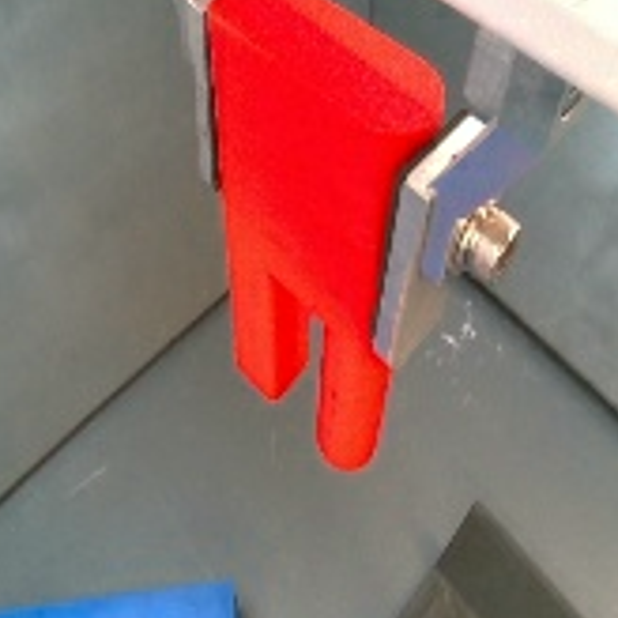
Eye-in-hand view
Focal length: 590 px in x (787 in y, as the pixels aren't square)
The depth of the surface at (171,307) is 41 cm.
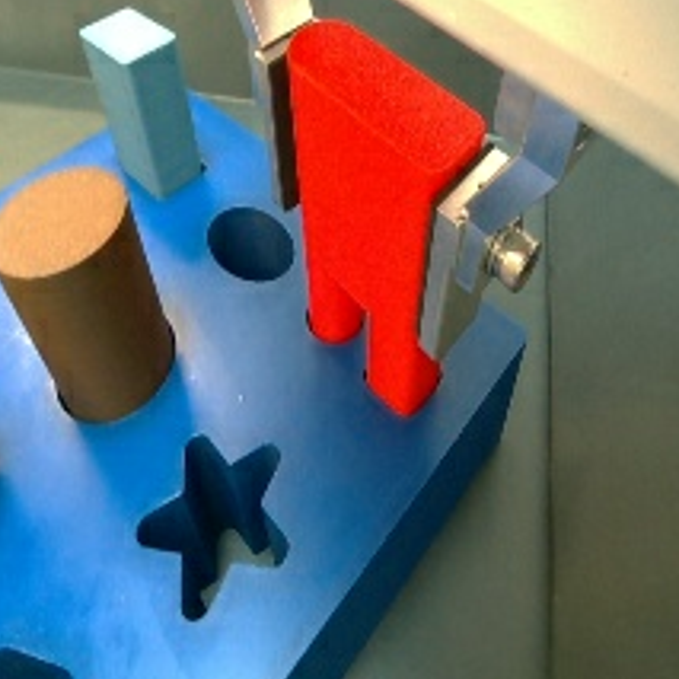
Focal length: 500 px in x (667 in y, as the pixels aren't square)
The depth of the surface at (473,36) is 8 cm.
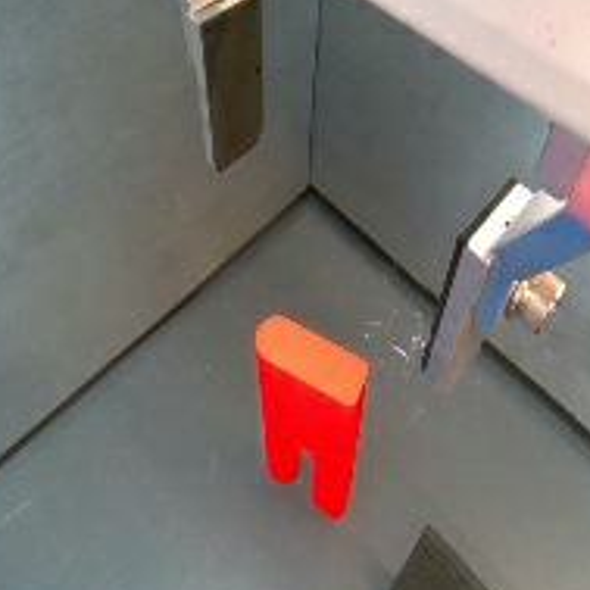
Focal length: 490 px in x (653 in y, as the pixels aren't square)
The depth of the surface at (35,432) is 31 cm.
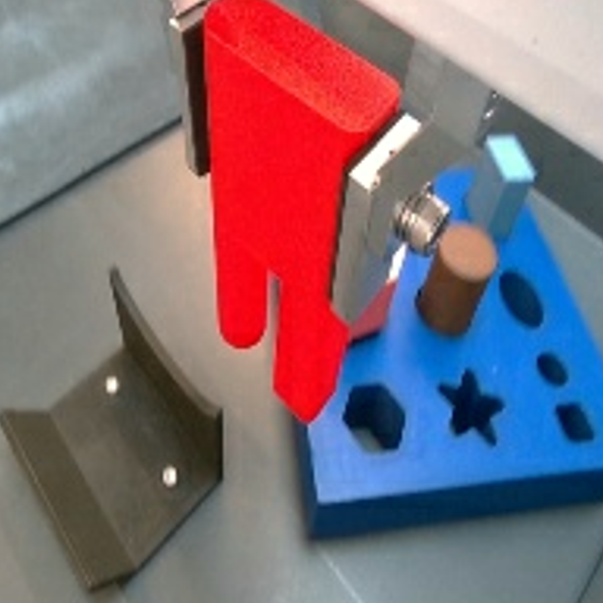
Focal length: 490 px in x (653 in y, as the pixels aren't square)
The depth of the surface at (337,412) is 33 cm.
